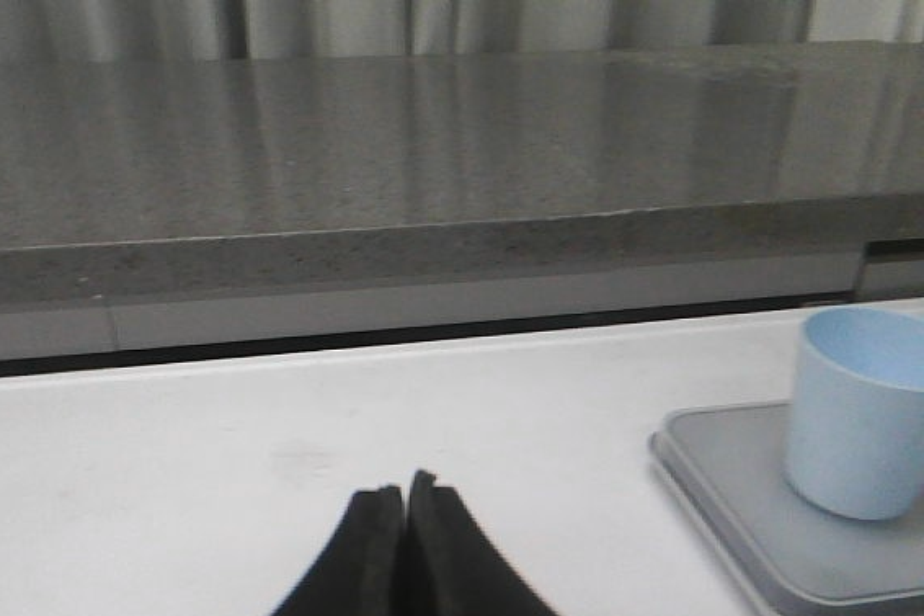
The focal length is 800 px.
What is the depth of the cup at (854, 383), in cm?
38.7
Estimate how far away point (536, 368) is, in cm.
57.8
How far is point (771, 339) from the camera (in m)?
0.616
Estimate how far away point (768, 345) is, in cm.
60.6
